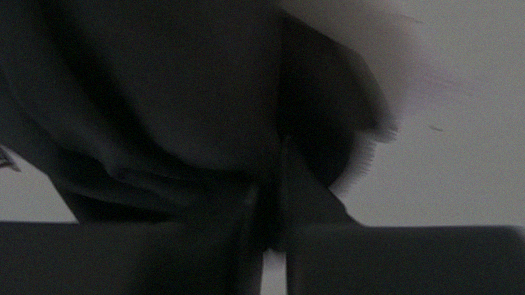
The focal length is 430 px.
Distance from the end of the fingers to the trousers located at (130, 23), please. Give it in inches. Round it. The trousers located at (130, 23) is 3 inches away.
